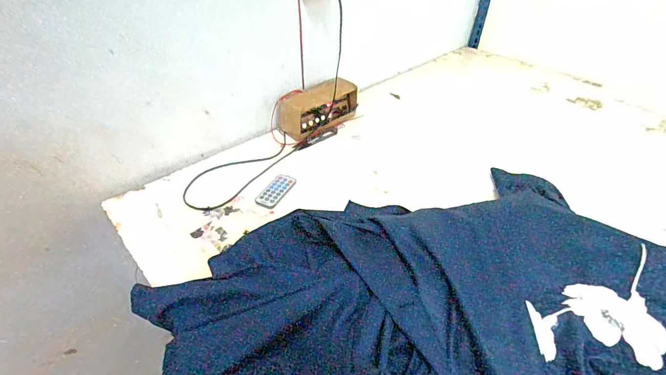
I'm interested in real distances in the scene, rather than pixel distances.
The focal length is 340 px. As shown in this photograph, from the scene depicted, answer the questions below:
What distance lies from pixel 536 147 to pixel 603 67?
1.10 metres

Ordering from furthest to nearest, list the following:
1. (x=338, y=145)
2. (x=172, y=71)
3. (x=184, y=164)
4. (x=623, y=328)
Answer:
1. (x=338, y=145)
2. (x=184, y=164)
3. (x=172, y=71)
4. (x=623, y=328)

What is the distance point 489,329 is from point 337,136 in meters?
0.50

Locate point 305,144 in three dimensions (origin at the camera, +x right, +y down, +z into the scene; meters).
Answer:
(-0.059, -0.093, 0.731)

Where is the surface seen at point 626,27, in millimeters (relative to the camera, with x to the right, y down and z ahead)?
(1226, -670, 1423)

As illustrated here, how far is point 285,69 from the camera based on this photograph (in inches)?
28.16

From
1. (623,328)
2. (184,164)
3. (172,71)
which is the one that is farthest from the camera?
(184,164)

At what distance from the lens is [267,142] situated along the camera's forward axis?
2.392 ft

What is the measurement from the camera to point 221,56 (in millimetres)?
635

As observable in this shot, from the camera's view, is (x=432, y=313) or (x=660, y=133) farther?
(x=660, y=133)

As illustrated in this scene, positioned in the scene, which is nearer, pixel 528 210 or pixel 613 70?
pixel 528 210

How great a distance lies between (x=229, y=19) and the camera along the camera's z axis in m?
0.61

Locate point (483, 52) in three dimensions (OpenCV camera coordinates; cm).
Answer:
(49.4, -44.4, 112.2)

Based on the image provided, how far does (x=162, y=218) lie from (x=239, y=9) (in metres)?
0.39

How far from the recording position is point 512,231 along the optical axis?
0.45 m

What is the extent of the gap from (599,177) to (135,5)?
86.5 centimetres

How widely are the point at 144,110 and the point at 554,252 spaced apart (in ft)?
2.08

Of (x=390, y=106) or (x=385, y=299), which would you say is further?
(x=390, y=106)

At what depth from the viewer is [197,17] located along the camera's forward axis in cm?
57.7

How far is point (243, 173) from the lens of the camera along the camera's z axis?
2.138ft

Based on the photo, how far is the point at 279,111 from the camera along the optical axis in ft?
2.43

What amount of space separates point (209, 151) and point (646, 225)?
2.617 feet

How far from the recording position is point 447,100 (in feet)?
2.95
